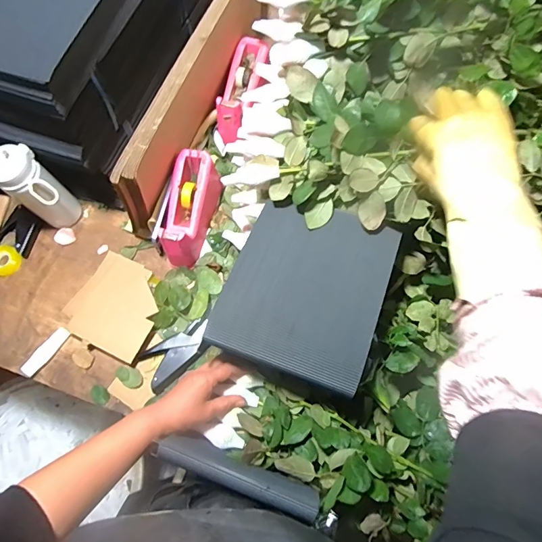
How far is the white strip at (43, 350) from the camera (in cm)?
70.5
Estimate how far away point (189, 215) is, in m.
0.702
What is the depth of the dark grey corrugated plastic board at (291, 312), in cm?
55.0
